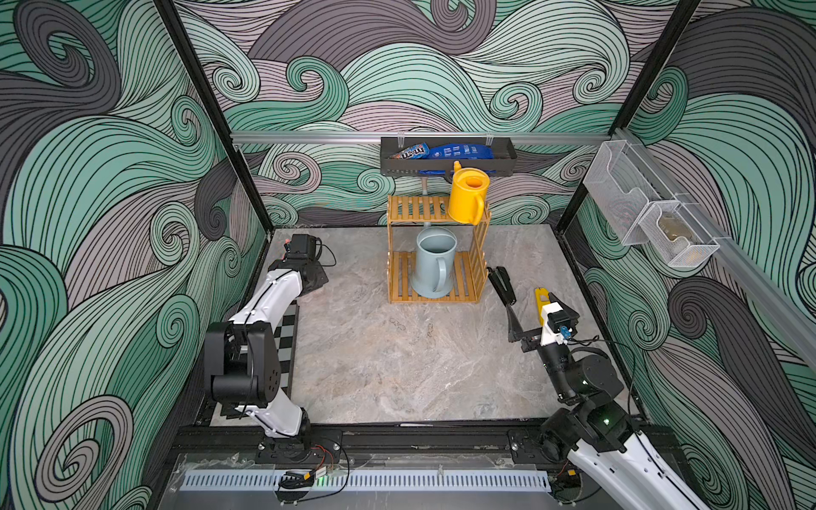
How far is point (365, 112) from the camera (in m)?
0.937
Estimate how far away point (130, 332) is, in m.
0.639
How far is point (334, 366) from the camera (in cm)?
88.1
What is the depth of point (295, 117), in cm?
94.3
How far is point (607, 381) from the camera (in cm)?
50.2
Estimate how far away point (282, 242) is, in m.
1.187
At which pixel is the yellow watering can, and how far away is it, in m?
(466, 205), 0.792 m
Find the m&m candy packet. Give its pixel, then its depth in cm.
(420, 151), 93.2 cm
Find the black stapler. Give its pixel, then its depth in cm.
(500, 279), 105.4 cm
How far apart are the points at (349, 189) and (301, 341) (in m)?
0.561
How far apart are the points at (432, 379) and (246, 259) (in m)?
0.773
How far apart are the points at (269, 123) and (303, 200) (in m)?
0.299
